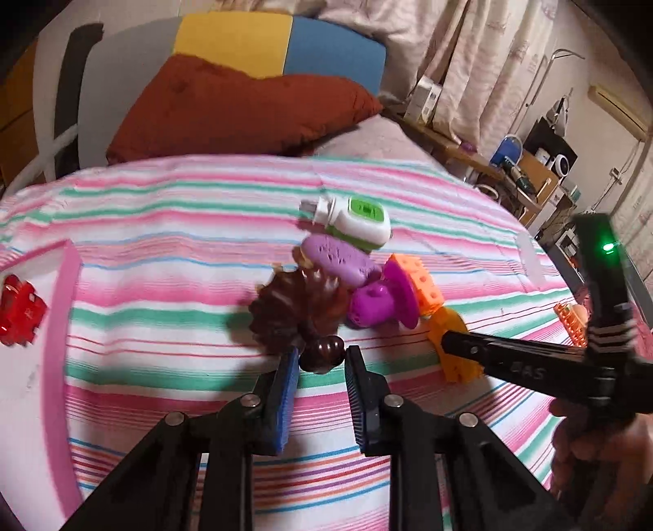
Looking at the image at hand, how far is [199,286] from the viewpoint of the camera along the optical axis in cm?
17.5

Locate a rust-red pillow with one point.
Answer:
[237,110]

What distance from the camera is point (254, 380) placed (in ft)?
0.481

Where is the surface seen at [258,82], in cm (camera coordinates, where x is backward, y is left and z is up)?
(-34.9, 11.8, 38.3)

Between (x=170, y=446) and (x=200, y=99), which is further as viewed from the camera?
(x=200, y=99)

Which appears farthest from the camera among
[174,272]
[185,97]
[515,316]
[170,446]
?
[185,97]

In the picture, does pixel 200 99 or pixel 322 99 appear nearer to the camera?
pixel 200 99

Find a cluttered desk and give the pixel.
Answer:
(523, 163)

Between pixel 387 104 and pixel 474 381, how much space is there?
4.143 feet

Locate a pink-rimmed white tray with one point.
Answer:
(65,294)

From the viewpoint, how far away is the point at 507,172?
1.255m

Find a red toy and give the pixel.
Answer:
(21, 311)

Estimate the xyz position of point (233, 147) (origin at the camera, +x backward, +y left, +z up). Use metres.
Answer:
(-0.368, 0.152, 0.238)

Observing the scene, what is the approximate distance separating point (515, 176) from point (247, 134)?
1.725 m

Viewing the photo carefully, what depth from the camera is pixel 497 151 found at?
1.247 metres

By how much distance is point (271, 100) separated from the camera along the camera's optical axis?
35.7 centimetres

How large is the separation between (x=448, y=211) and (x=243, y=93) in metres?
0.424

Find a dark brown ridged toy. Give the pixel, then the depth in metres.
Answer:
(294, 311), 0.138 metres

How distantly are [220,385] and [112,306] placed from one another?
0.364 feet

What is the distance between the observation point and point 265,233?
0.764 ft

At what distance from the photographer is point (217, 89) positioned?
315 millimetres

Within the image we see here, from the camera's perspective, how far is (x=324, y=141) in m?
0.513
